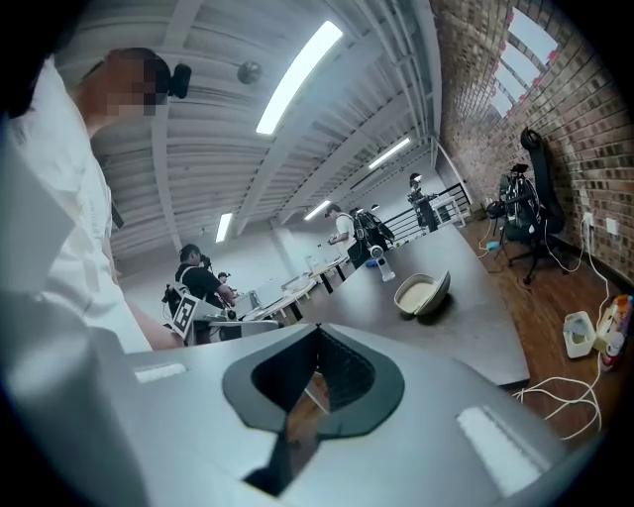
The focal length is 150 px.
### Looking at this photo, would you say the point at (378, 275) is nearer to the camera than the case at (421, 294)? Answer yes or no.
No.

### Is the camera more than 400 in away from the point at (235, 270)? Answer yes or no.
No.

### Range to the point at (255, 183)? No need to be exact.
Close to 272 cm.

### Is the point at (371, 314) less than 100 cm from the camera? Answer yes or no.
Yes.

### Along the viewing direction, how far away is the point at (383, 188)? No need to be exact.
The point at (383, 188) sits about 474 cm away.

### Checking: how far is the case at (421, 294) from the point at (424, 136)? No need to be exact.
Just about 494 cm.

